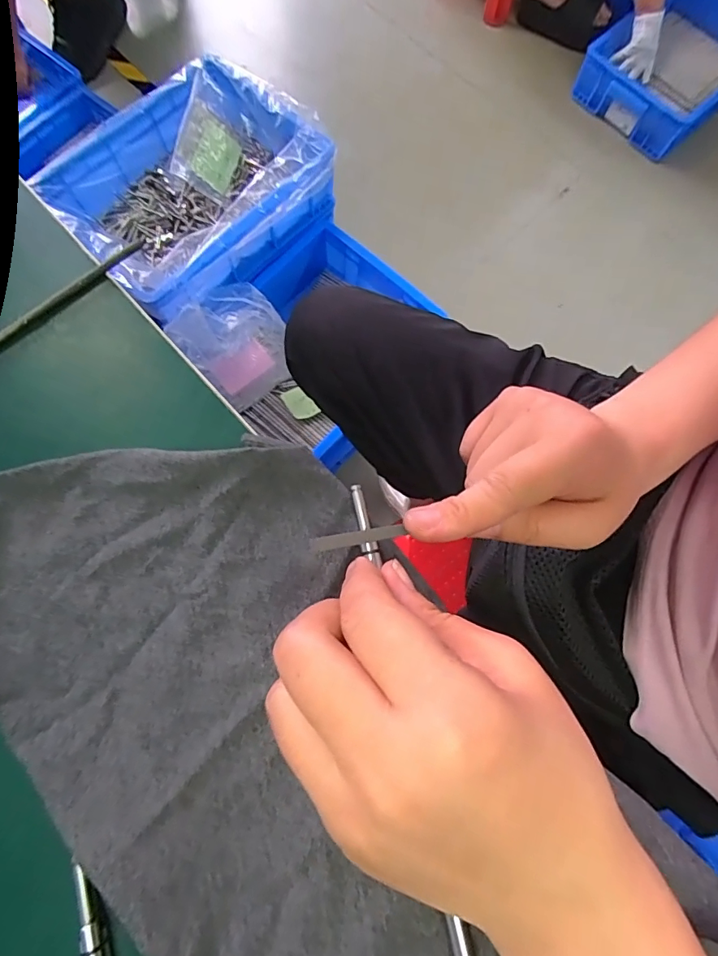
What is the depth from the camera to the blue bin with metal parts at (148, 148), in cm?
75.1
